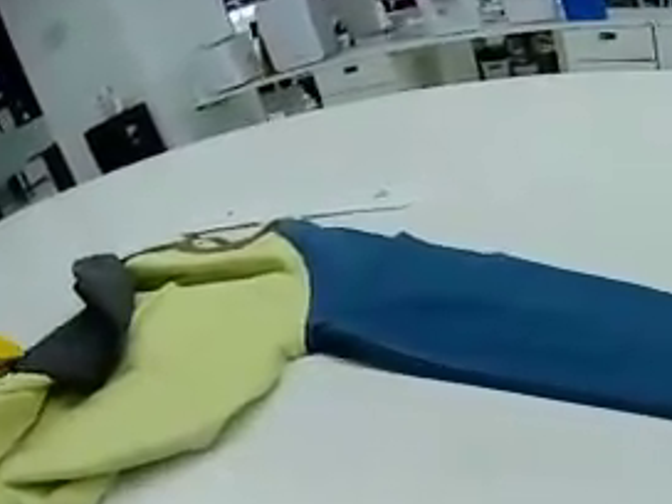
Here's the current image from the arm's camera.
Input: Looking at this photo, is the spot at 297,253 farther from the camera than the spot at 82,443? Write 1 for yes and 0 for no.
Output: 1
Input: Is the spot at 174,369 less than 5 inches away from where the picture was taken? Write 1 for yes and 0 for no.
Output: 0
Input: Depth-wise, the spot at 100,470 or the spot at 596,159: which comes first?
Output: spot at 100,470
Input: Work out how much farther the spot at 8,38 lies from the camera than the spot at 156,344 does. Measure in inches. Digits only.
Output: 104
